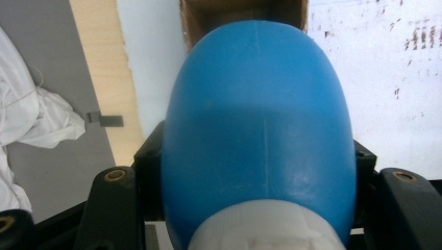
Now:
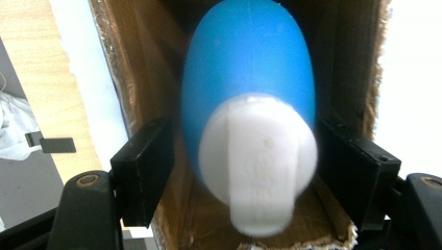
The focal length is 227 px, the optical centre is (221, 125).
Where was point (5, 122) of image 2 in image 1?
[40, 113]
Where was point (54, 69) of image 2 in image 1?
[115, 65]
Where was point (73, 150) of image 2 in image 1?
[121, 125]
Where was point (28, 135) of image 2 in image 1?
[88, 114]
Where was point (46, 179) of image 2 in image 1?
[71, 166]
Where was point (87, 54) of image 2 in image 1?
[140, 55]
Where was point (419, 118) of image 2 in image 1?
[372, 105]
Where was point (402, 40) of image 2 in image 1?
[357, 49]
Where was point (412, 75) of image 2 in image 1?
[365, 74]
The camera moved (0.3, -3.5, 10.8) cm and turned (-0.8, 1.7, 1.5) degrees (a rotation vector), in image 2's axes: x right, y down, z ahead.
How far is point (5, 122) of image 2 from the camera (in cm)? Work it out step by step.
Same point in image 1: (40, 113)
Lens distortion: small
Corrected for the turn = (40, 113) rotated by (0.8, -1.7, -1.5) degrees = (28, 114)
Parallax in x = 28 - 5 = 23 px
Pixels from centre = 28 - 221 = -193 px
Depth = (focal length * move right - pixels from centre * move ahead) / parallax = (227 * 0.3 - (-193) * 10.8) / 23 = (68.1 - (-2084.4)) / 23 = 2152.5 / 23 = 93.6 cm
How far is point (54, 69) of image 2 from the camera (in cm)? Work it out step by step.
Same point in image 1: (115, 65)
Lens distortion: small
Corrected for the turn = (115, 65) rotated by (0.8, -1.7, -1.5) degrees = (105, 64)
Parallax in x = 105 - 54 = 51 px
Pixels from centre = 105 - 221 = -116 px
Depth = (focal length * move right - pixels from centre * move ahead) / parallax = (227 * 0.3 - (-116) * 10.8) / 51 = (68.1 - (-1252.8)) / 51 = 1320.9 / 51 = 25.9 cm
